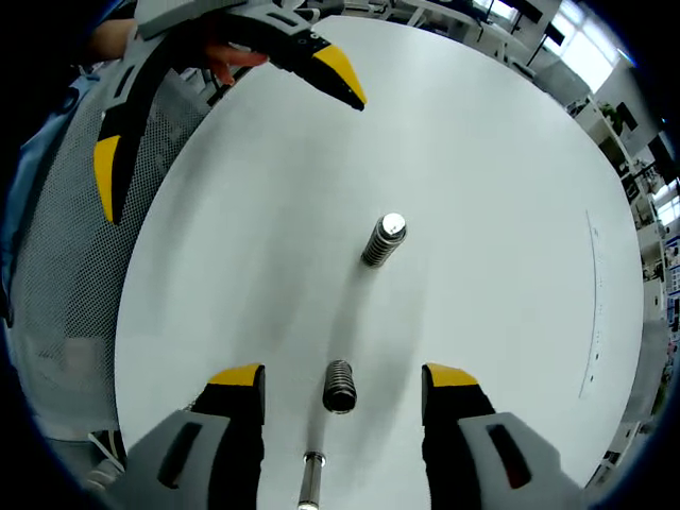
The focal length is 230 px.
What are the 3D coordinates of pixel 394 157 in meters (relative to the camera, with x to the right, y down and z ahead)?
(0.044, -0.094, 0.180)

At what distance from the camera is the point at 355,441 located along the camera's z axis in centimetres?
12.7

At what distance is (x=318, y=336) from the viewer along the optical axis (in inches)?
5.70

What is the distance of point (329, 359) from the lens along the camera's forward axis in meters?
0.141

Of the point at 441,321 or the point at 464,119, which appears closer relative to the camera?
the point at 441,321

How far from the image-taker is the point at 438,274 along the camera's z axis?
0.518 feet

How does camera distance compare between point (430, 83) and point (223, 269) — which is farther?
point (430, 83)

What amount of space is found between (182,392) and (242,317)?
0.312 feet

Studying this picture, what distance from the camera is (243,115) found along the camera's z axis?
0.190 m

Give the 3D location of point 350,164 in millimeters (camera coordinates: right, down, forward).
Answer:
(5, -84, 177)

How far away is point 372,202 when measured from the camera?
0.554 feet

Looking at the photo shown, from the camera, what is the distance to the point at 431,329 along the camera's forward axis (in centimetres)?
14.8

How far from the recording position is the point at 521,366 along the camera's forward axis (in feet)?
0.464

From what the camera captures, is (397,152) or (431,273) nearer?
(431,273)

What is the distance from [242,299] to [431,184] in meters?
0.178

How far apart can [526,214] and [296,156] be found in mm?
239

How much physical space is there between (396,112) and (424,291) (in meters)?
0.188
